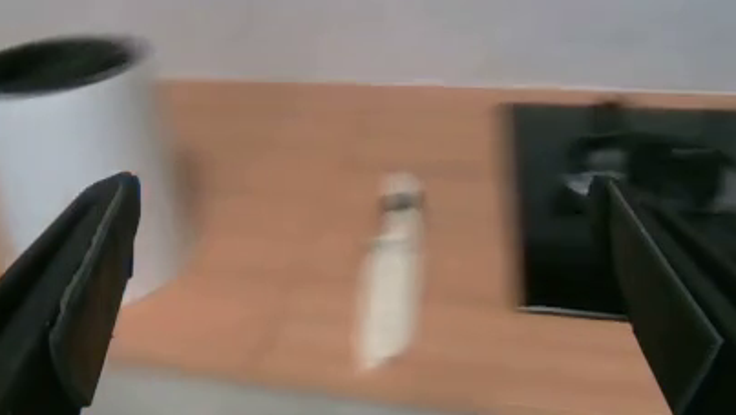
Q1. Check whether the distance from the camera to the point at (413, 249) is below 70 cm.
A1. Yep.

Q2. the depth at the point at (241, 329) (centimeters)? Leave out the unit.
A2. 48.9

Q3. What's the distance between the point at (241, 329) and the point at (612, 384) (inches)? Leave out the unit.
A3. 11.2

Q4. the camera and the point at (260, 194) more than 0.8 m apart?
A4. Nope.

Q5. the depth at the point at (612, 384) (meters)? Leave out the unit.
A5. 0.447

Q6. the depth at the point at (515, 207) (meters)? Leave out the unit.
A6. 0.632

